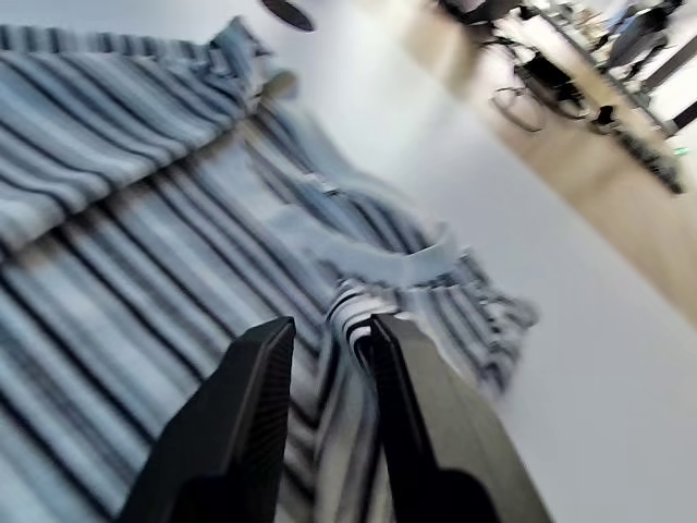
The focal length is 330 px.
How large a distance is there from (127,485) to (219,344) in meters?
0.04

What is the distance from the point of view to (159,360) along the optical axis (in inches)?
4.14

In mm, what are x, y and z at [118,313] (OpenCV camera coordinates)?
(-74, 9, 107)

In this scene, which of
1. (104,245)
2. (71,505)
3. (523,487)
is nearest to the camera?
(523,487)

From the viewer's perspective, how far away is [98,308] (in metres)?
0.10

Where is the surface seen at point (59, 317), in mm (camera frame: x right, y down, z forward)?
(-86, 10, 99)

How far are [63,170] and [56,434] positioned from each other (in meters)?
0.09

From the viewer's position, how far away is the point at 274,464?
71 millimetres

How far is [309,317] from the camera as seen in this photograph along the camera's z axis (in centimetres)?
13.3

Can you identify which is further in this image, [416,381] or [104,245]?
[104,245]

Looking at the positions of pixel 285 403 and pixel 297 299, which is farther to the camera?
pixel 297 299

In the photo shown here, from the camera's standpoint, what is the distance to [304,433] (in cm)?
10.5

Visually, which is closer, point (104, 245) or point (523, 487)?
point (523, 487)

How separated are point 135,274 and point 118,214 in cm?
2.7

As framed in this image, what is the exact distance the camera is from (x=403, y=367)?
0.228 ft

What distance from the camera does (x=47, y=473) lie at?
0.08 m

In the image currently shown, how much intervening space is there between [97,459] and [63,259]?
6.4cm

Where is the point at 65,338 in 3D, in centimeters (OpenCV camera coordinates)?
(-8.3, 1.6, 9.7)

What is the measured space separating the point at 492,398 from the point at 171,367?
0.14m

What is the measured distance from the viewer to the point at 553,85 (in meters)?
0.55

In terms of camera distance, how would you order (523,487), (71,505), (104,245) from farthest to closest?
(104,245)
(71,505)
(523,487)

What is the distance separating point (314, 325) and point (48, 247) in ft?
0.30

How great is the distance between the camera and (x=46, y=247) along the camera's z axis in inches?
4.22
